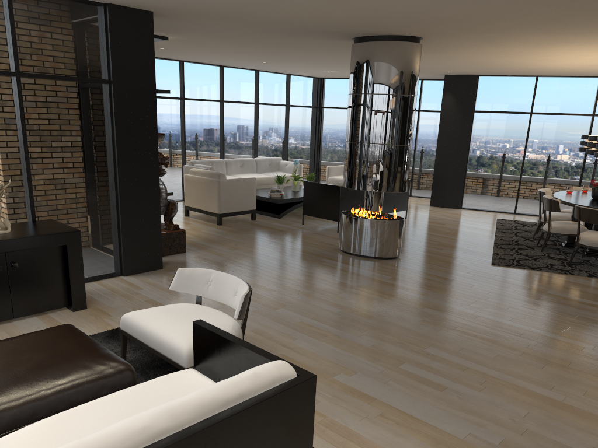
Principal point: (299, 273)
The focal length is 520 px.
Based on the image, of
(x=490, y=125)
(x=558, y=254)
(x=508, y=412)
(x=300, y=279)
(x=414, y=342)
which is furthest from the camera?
(x=490, y=125)

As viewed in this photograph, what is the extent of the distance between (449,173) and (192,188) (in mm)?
5558

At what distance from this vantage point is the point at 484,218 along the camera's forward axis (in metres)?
10.2

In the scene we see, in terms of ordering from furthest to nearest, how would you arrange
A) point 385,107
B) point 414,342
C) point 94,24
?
point 385,107
point 94,24
point 414,342

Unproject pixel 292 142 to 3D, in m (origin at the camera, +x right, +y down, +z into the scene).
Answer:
(-0.17, -3.24, 12.72)

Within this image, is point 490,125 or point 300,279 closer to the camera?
point 300,279

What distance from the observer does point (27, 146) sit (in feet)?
15.5

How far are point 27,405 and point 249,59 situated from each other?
323 inches

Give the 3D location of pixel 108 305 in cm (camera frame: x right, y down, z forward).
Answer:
(-179, 30, 485)

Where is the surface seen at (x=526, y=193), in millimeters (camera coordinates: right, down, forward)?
(4716, -1648, 10687)

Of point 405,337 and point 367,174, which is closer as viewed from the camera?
point 405,337

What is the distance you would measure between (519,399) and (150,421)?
269cm

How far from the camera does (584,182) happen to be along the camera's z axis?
33.6 ft

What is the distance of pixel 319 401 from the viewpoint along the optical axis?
11.0ft

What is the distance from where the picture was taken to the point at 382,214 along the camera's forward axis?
6845 mm

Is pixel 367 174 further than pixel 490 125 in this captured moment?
No

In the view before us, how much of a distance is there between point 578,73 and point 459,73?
2.12m

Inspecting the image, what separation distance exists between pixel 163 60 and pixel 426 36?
567 cm

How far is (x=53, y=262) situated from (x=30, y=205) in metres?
0.77

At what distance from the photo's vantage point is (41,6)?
15.1ft

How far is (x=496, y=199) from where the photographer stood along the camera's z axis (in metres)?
10.9

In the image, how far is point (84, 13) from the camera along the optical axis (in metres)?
4.88

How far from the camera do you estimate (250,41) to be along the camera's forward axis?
279 inches
